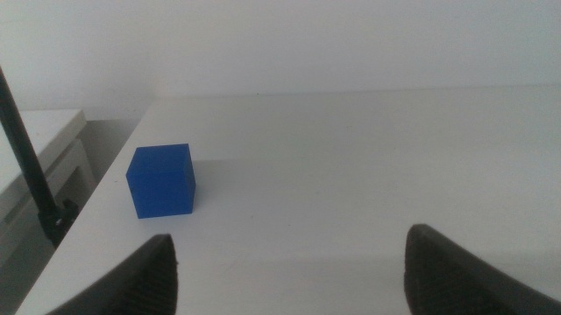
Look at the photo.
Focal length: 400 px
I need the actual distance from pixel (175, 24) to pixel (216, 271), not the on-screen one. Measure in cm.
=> That's roughly 39.8 centimetres.
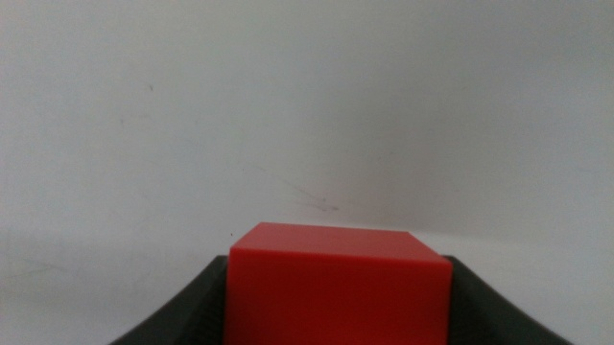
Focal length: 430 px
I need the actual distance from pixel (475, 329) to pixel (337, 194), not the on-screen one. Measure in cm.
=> That's roughly 9.6 centimetres.
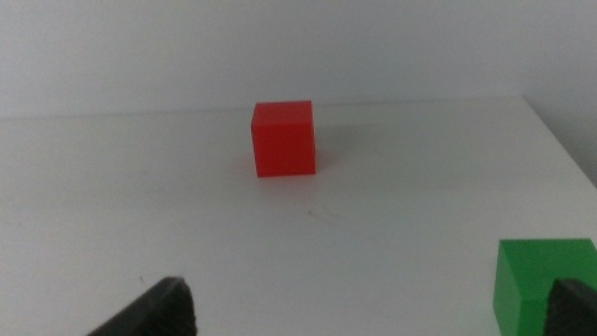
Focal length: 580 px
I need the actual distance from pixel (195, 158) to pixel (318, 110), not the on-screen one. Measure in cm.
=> That's roughly 15.7 centimetres.
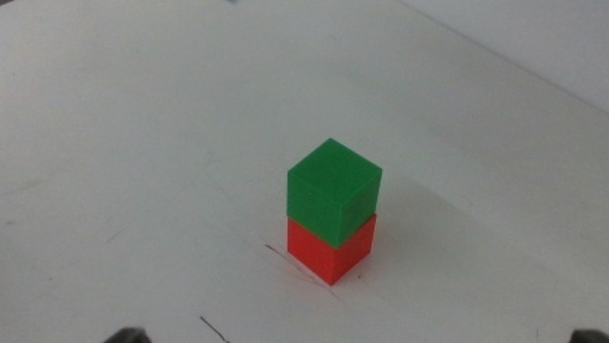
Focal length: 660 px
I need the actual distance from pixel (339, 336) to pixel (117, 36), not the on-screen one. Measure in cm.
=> That's roughly 43.6 centimetres.
